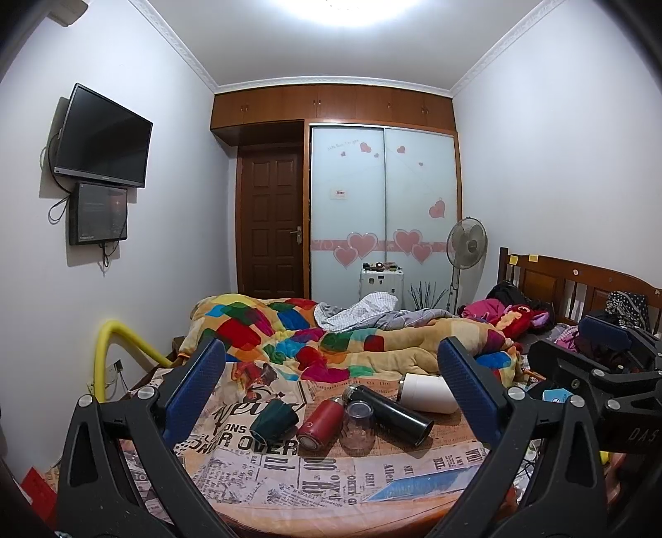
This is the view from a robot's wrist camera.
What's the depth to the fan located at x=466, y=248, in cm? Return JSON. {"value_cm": 183}
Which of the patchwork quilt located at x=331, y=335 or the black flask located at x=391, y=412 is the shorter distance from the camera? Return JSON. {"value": "black flask"}
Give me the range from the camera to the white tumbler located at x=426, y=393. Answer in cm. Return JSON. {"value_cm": 46}
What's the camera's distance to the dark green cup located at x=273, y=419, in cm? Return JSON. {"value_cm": 42}
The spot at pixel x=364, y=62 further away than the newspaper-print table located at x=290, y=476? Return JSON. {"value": true}
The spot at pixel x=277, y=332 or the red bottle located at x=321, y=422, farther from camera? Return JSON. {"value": "spot at pixel x=277, y=332"}
